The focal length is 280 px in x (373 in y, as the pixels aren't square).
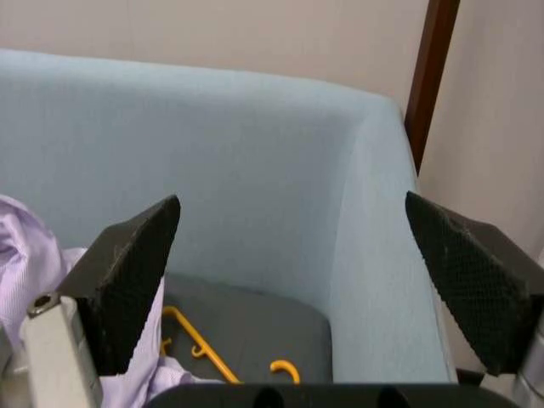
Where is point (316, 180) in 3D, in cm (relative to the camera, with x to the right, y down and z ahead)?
(10.3, -4.1, 60.2)

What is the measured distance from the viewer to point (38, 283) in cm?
41.7

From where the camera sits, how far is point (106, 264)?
0.264ft

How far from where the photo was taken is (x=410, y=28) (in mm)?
607

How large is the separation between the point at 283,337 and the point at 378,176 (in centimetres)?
30.6

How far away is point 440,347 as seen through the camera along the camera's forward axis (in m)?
0.281

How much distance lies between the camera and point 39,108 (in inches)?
26.47

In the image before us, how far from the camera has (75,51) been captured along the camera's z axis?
77.5cm

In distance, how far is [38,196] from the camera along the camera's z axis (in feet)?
2.461

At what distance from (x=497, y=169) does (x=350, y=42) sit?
0.467 m

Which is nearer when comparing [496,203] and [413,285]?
[413,285]

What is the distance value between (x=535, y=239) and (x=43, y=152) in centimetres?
133.7

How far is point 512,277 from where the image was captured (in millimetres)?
71

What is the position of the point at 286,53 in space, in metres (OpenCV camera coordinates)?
(0.041, -0.281, 0.674)

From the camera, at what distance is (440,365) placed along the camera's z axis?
270mm

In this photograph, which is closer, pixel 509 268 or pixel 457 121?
pixel 509 268

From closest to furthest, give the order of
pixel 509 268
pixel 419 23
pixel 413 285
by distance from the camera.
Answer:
pixel 509 268, pixel 413 285, pixel 419 23

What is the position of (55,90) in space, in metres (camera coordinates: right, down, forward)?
(-0.512, -0.207, 0.653)

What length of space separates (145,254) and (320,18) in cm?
65.6

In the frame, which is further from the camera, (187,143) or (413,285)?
(187,143)

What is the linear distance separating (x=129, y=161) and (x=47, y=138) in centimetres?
23.0

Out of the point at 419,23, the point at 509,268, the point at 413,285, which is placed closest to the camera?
the point at 509,268

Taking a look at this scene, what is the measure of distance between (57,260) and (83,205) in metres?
0.329
